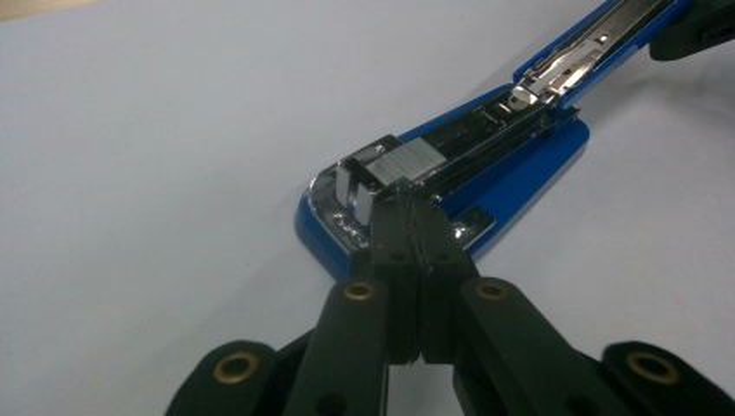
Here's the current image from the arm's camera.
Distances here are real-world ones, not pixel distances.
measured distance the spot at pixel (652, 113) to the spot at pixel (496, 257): 14.1 cm.
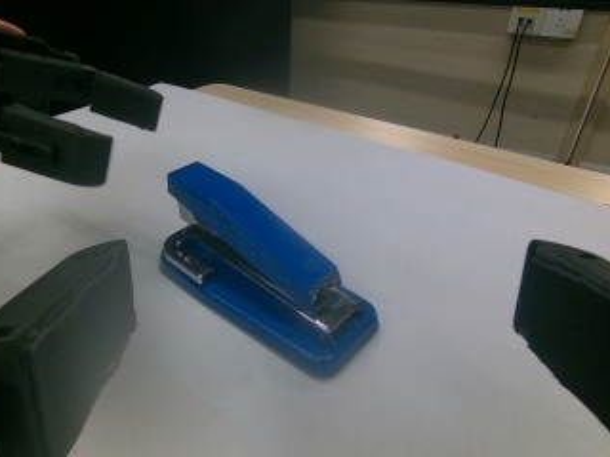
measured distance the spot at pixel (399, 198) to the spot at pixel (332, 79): 140.3 cm.
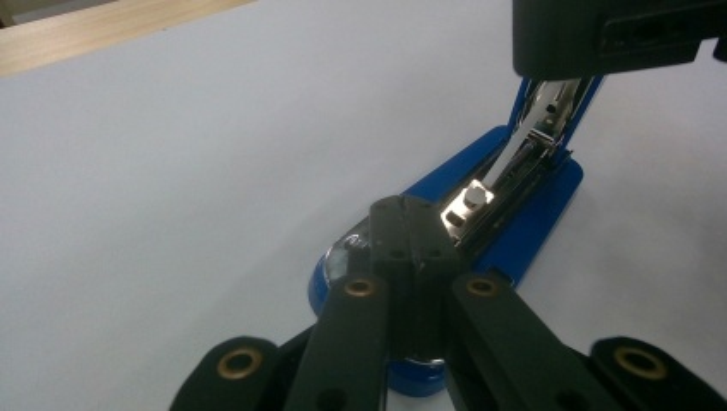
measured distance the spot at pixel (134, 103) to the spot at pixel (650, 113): 29.4 cm.
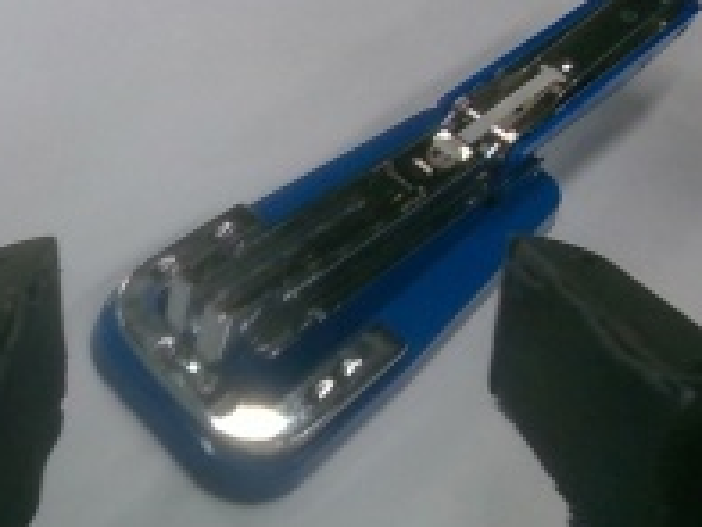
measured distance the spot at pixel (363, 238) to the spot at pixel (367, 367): 2.8 cm.
